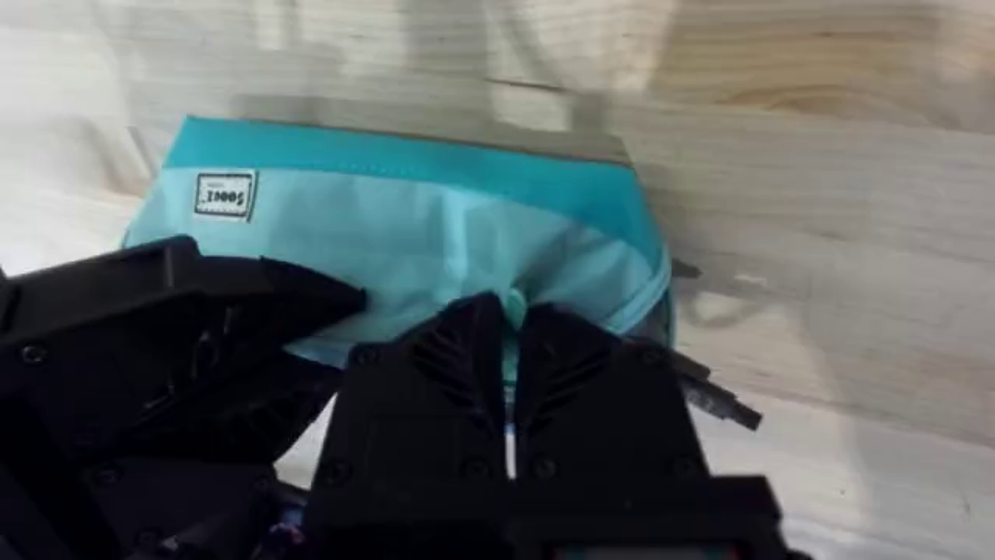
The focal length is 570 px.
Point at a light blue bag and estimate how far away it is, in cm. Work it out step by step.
Location: (429, 220)
Edges: (133, 224), (667, 284)
Size in the image = sqrt((667 - 133)^2 + (284 - 224)^2) = 537 px
True size ≈ 20.6 cm
Depth = focal length * true size / size in the image = 570 * 20.6 / 537 = 21.9 cm
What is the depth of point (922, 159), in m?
0.186
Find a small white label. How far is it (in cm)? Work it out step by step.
Location: (226, 189)
Edges: (223, 215), (226, 173)
Size in the image = sqrt((226 - 223)^2 + (215 - 173)^2) = 42 px
True size ≈ 1.6 cm
Depth = focal length * true size / size in the image = 570 * 1.6 / 42 = 21.7 cm
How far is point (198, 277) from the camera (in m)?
0.159
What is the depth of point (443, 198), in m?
0.208
